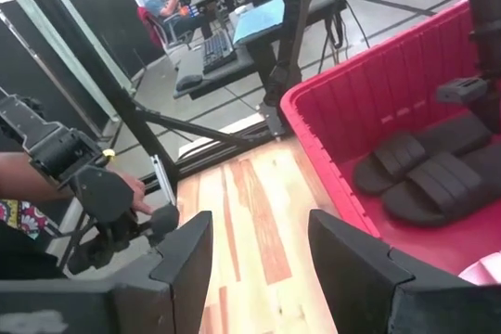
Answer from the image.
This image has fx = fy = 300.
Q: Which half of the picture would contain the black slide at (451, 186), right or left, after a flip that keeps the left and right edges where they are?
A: right
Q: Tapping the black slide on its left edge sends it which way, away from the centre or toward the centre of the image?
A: away from the centre
